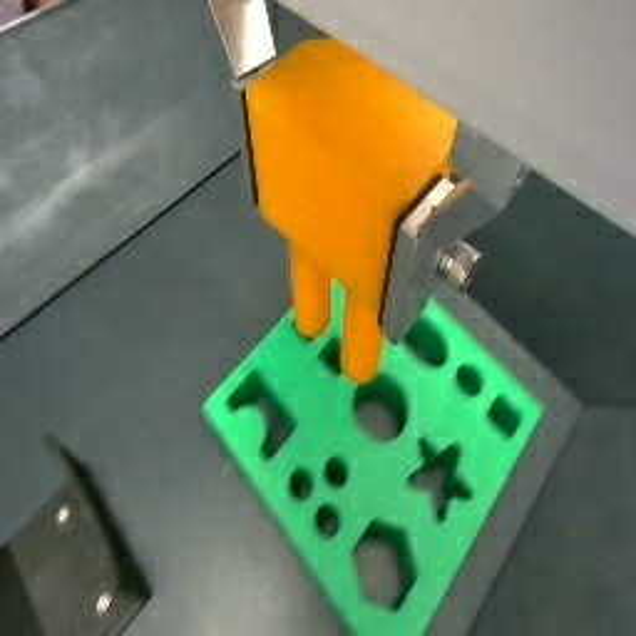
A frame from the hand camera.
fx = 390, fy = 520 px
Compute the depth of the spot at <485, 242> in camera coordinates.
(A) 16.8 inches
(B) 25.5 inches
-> A
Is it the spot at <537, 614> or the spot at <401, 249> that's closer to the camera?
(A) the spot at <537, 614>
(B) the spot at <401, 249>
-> B
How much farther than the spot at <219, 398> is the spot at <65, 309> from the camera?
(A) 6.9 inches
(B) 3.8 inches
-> B
